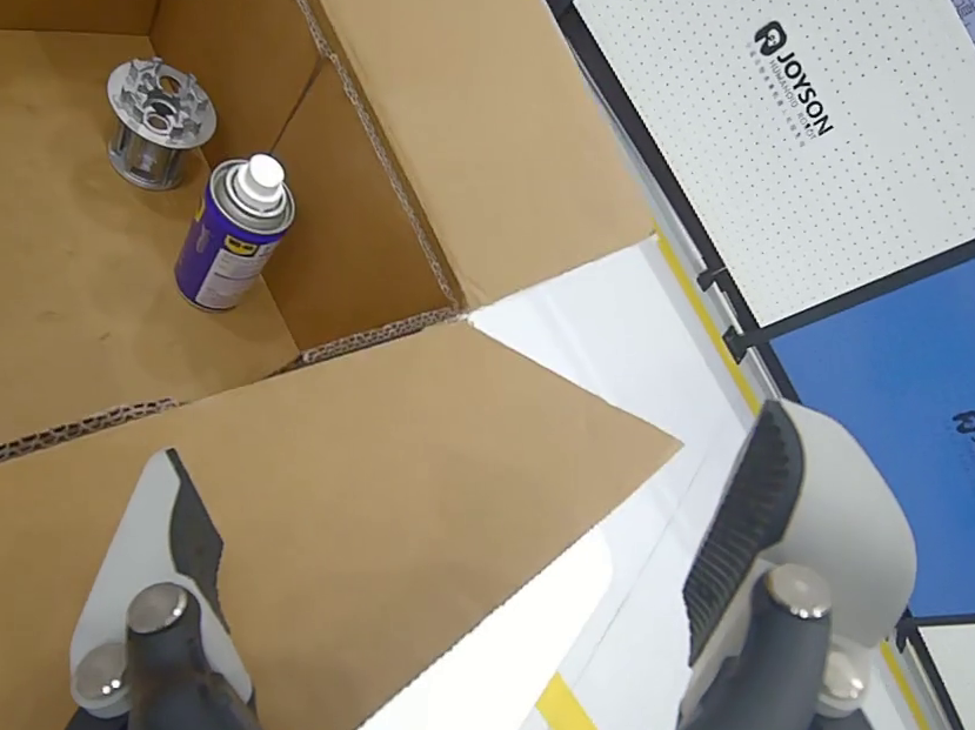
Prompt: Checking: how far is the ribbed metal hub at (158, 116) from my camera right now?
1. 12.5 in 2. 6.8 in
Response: 1

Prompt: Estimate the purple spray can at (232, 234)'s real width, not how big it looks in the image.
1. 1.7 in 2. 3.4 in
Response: 1

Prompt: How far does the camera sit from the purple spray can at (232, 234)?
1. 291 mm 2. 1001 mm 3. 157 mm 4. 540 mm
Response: 1

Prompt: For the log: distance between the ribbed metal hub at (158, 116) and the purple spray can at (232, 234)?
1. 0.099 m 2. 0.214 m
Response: 1

